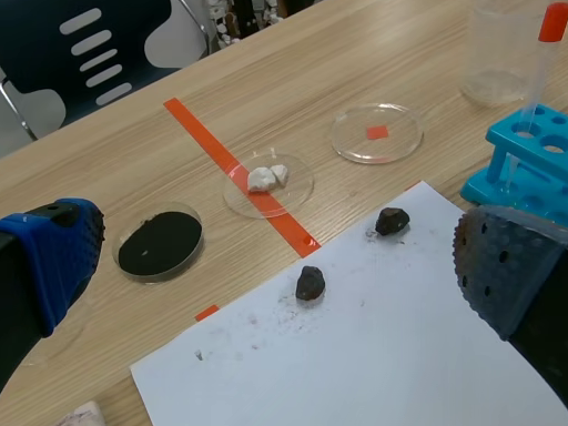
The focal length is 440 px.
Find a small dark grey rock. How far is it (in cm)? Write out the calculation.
Location: (310, 284)
Opposite edges: (310, 266), (310, 300)
Size in pixels = 300 - 266 = 34 px
Real size: about 2.6 cm
Depth = focal length * real size / size in pixels = 440 * 2.6 / 34 = 33.6 cm
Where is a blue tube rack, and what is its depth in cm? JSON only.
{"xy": [544, 188], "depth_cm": 34.9}
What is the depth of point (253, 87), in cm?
57.4
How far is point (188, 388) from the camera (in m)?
0.318
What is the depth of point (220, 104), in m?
0.562
